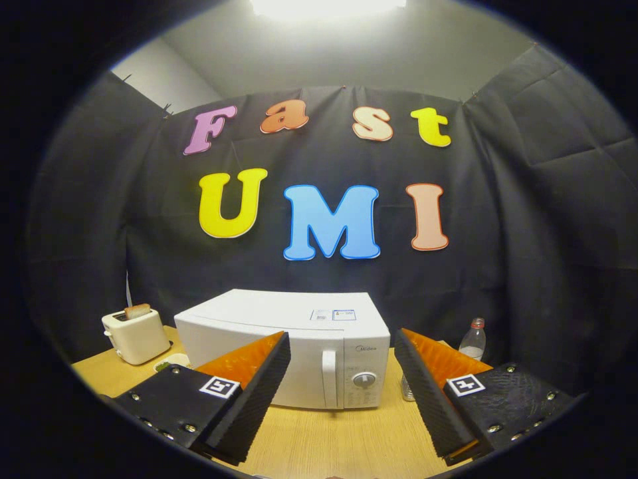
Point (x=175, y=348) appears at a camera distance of 54.2 cm.
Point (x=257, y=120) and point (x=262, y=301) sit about 91.6 cm from each other.
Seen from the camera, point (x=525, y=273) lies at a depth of 42.4 cm.
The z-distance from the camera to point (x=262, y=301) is 46.3 cm.
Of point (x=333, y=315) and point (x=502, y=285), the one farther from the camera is point (x=502, y=285).
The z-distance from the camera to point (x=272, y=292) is 55.0 cm.
